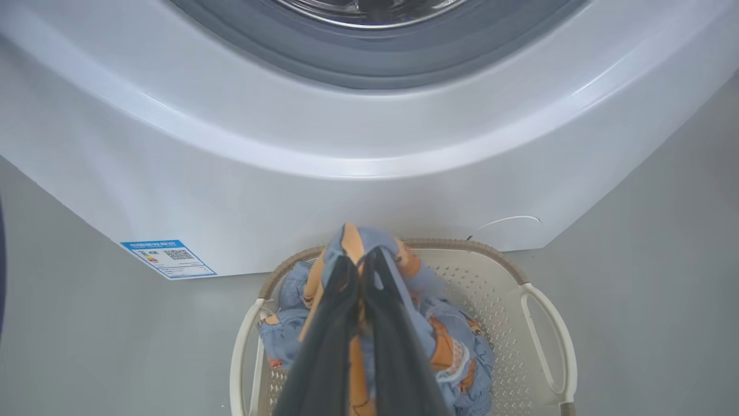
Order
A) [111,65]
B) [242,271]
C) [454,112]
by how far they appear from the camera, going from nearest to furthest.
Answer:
[111,65]
[454,112]
[242,271]

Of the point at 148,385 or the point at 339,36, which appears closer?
the point at 339,36

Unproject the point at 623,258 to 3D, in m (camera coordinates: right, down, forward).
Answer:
(0.434, 0.099, 0.466)

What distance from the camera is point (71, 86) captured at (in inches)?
6.59

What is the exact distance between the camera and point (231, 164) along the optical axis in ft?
0.774

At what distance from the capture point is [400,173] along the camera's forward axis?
0.884ft

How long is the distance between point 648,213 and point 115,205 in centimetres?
81.9

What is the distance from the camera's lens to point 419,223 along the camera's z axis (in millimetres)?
347

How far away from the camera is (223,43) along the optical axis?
17.9 cm

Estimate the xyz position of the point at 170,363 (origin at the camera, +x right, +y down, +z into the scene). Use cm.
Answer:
(-26.0, 21.6, 36.7)

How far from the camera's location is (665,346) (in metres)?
0.385

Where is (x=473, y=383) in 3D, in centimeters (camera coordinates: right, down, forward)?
(12.0, 20.6, 31.6)

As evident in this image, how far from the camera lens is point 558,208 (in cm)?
35.6

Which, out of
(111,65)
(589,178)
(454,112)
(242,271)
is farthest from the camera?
(242,271)

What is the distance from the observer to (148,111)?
195mm

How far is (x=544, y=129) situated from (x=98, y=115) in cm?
33.8

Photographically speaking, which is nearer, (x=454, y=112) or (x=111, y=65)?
(x=111, y=65)

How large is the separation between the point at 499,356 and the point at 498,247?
15.8cm

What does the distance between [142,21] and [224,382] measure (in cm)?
39.8

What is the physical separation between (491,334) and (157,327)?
1.464ft

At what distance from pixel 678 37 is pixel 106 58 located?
15.27 inches

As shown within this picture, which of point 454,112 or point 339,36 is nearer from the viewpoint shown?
point 339,36

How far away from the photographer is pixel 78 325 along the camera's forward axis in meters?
0.374
